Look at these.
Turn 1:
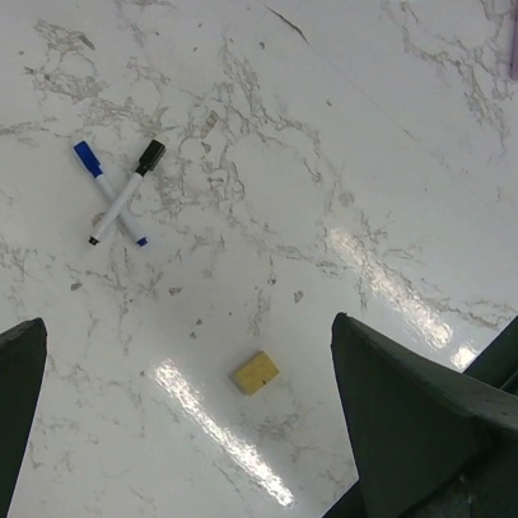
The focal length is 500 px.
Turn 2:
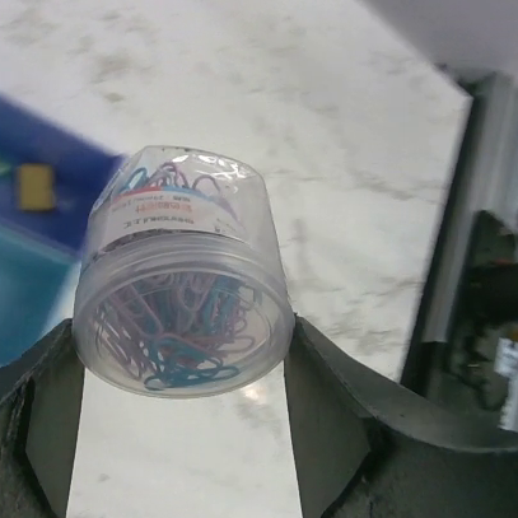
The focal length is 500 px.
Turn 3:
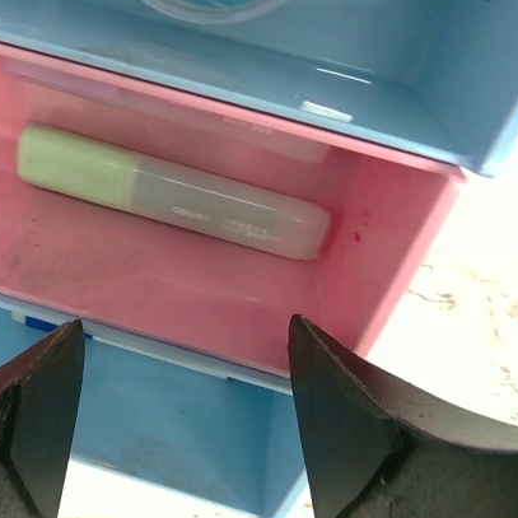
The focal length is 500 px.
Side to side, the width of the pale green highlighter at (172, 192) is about 22 mm.
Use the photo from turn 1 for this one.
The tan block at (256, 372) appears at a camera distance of 407 mm.
